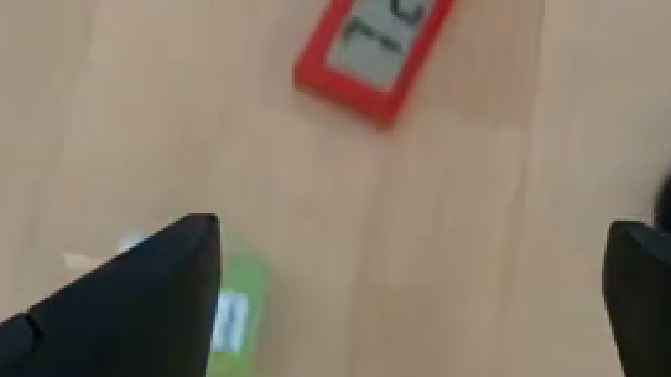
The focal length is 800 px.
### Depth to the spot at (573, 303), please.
The range from the camera to the spot at (573, 303) is 24.4 cm.

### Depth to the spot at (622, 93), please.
The range from the camera to the spot at (622, 93) is 25.6 cm.

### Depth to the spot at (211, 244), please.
The range from the camera to the spot at (211, 244) is 10.1 cm.

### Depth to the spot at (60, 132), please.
The range from the camera to the spot at (60, 132) is 24.1 cm.

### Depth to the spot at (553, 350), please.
The range from the camera to the spot at (553, 350) is 24.1 cm.

